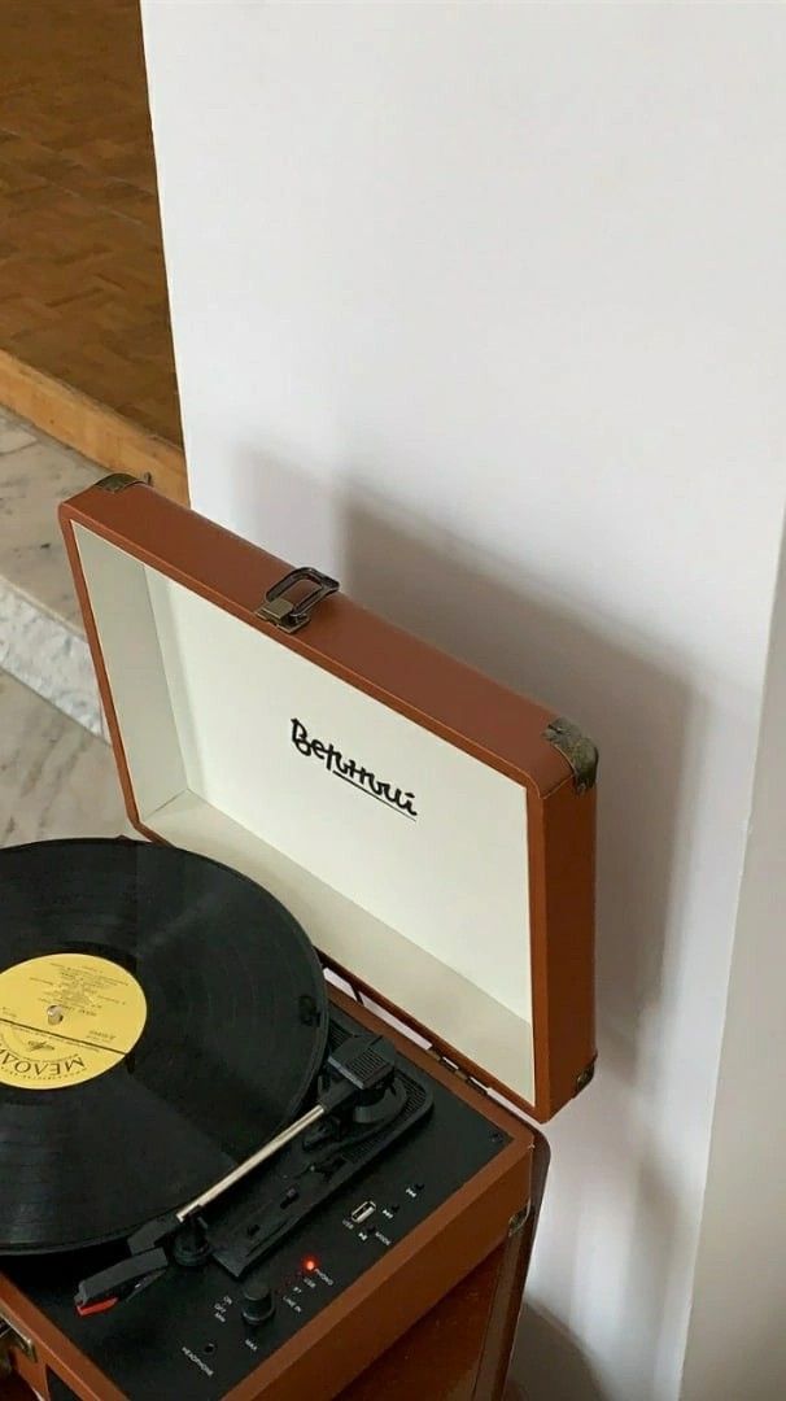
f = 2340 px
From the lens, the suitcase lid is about one hundred twenty-four centimetres away.
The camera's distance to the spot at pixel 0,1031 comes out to one hundred nineteen centimetres.
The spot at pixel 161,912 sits one hundred twenty-six centimetres from the camera.
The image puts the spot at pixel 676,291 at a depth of one hundred five centimetres.
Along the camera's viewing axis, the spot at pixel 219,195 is one hundred twenty-four centimetres out.
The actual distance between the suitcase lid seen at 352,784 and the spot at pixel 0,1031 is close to twenty-two centimetres.
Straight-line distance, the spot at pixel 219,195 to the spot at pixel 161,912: thirty-eight centimetres.
